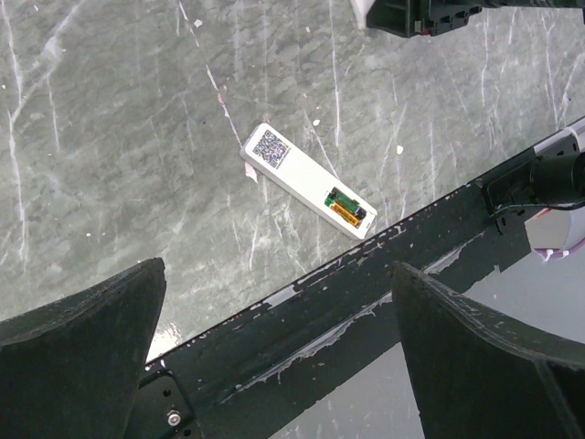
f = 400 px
Query: Camera distance of the point at [62, 171]? (Unit: centimetres) Number only.
Result: 30.8
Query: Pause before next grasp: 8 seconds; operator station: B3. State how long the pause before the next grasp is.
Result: The pause before the next grasp is 8 seconds.
Query: Distance between the point at [518, 51] and the point at [124, 155] please
(Unit: centimetres) Number only.
Result: 51.9
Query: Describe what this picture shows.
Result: A long white object with a square code at one end and green and orange parts at the other sits on a grey veined surface beside a worn black bar, with dark gripper fingers in the foreground.
Query: between the point at [518, 51] and the point at [121, 315] which is further from camera
Result: point at [518, 51]
Query: From the camera, how far is the point at pixel [345, 206]? (Unit: centimetres) Number only.
Result: 39.0
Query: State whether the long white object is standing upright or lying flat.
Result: Lying flat
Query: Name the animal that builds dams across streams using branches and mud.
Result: The beaver
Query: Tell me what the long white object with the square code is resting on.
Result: It is resting on a grey, marble-patterned surface.
